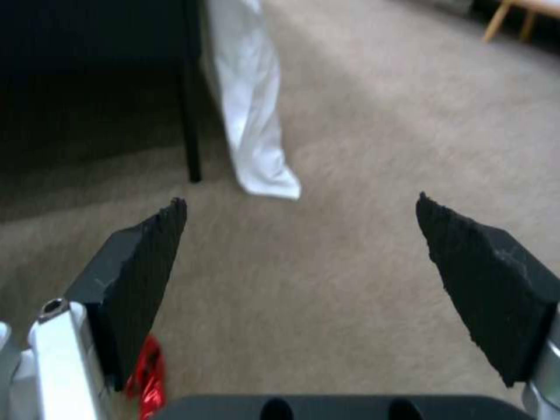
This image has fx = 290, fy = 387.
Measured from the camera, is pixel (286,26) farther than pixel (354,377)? Yes
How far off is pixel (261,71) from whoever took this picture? 49.1 centimeters
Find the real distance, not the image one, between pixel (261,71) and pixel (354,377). 38.4 centimeters
